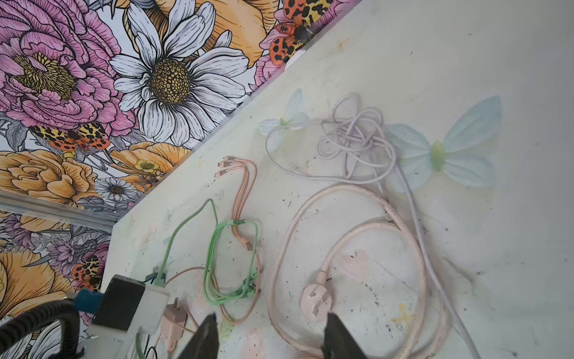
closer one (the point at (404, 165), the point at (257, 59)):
the point at (404, 165)
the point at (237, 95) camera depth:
55.0 centimetres
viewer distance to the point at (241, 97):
55.7 centimetres
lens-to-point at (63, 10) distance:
36.5 centimetres
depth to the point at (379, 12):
37.6 centimetres
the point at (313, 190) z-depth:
33.8 centimetres
